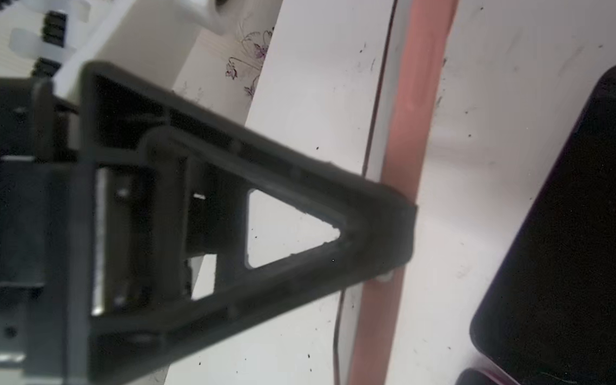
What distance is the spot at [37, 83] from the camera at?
8.8 cm
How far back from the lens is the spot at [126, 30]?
12.1 cm
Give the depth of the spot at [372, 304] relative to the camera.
9.4 cm
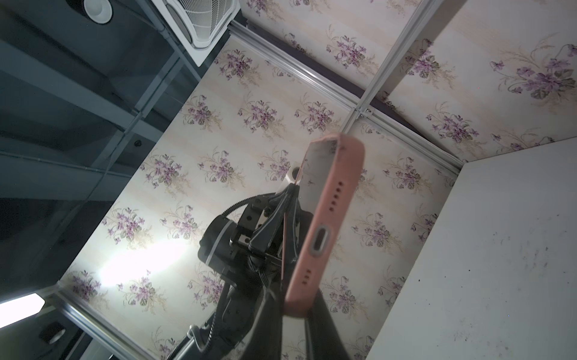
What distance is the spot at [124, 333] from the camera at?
64.4 cm
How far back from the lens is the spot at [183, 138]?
73.5 cm
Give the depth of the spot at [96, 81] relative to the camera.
223.6 cm
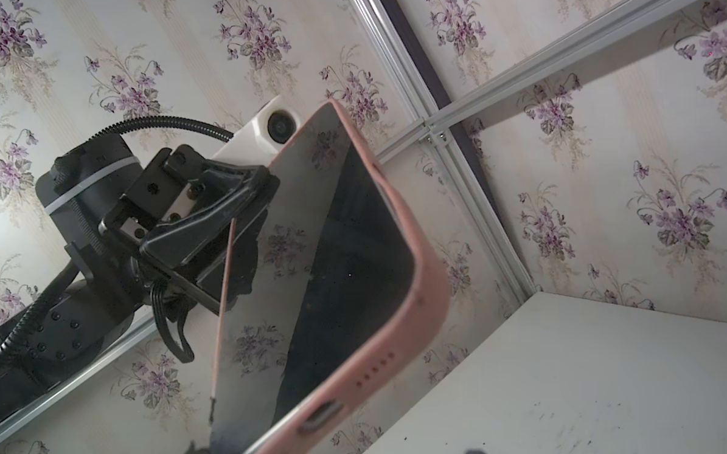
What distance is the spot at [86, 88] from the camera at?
62.7 cm
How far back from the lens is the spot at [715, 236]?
54.3 cm
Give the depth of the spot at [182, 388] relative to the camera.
66.5 cm
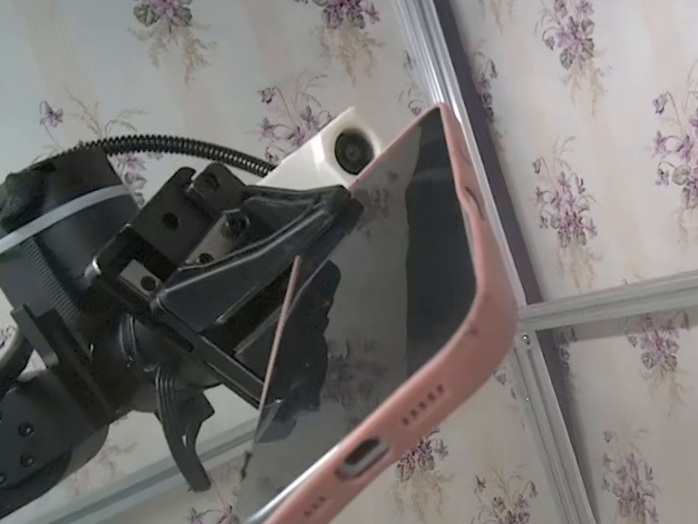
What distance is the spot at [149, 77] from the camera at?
80.6 cm
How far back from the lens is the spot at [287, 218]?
26.8 cm
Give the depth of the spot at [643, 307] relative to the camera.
65.3 cm
